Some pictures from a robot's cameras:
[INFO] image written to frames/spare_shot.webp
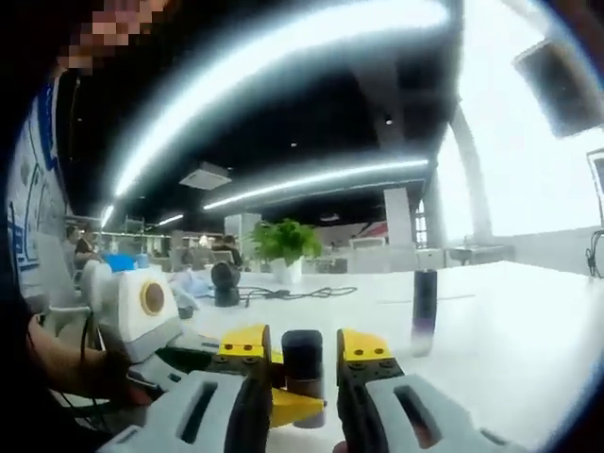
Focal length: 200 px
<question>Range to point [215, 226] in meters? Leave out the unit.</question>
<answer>4.67</answer>
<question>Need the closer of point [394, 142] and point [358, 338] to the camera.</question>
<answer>point [358, 338]</answer>
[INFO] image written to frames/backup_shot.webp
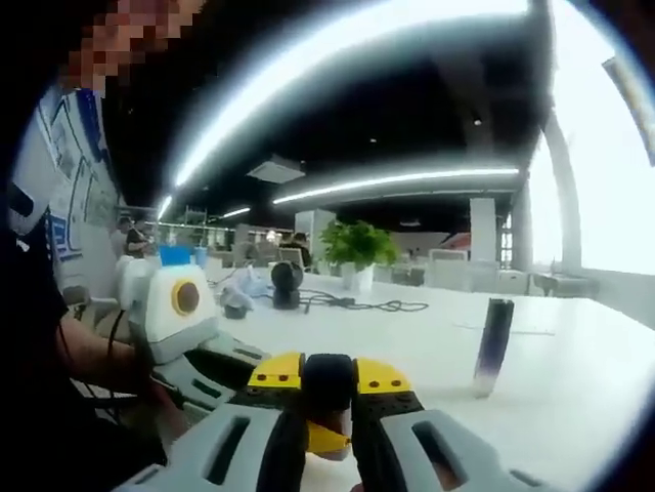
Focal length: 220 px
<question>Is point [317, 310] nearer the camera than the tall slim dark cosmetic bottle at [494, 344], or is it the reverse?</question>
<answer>tall slim dark cosmetic bottle at [494, 344]</answer>
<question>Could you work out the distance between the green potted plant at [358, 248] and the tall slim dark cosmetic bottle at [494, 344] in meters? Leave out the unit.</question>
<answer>0.73</answer>
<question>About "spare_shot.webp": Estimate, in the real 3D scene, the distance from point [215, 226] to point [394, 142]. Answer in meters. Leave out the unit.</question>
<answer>4.42</answer>
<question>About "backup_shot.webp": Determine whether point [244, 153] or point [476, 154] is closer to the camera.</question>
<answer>point [476, 154]</answer>
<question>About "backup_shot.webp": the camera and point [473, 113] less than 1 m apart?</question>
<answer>no</answer>
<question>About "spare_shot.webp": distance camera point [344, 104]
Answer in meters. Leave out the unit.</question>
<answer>2.19</answer>
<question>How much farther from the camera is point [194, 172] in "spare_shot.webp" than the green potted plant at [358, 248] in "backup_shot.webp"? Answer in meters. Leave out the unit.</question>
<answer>2.25</answer>
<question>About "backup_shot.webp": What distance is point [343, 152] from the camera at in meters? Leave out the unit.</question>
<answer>3.33</answer>
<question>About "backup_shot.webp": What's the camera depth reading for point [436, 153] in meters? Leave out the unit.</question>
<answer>3.01</answer>
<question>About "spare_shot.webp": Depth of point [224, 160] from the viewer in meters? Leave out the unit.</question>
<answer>3.24</answer>
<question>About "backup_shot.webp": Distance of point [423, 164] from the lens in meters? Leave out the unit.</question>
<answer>3.43</answer>
